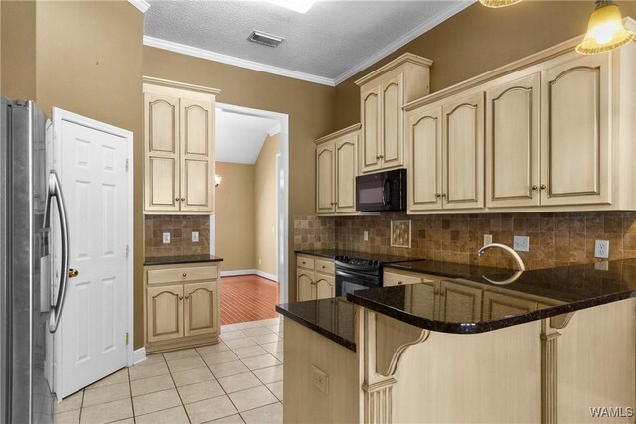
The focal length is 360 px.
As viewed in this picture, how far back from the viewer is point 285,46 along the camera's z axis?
3.99m

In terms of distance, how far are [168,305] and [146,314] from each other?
7.9 inches

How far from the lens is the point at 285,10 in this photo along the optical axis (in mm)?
3303

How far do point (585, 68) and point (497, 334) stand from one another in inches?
66.4

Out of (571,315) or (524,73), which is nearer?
(571,315)

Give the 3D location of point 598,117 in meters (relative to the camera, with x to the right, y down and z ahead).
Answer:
(1.55, -0.52, 2.01)

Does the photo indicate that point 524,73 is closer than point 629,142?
No

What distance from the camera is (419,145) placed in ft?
10.6

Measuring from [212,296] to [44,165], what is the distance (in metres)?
2.26

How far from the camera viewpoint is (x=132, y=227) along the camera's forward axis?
3193 mm

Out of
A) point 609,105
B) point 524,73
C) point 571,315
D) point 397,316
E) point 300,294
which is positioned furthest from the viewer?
point 300,294

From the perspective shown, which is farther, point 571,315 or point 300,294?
point 300,294

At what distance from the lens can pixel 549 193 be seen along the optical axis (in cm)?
224

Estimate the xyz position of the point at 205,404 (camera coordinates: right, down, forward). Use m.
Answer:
(-0.77, 1.32, 2.50)

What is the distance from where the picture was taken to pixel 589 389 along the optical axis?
1.59 meters

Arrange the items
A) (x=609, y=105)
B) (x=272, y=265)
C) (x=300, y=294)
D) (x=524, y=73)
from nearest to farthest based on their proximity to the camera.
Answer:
(x=609, y=105)
(x=524, y=73)
(x=300, y=294)
(x=272, y=265)

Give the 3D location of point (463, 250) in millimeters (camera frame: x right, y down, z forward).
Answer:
(1260, 335, 3154)

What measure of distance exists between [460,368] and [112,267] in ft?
9.10

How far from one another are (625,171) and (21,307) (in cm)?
302

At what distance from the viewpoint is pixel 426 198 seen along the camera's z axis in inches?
124

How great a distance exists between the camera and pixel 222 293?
642cm

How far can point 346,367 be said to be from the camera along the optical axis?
3.86ft

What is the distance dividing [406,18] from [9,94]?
3.28 m
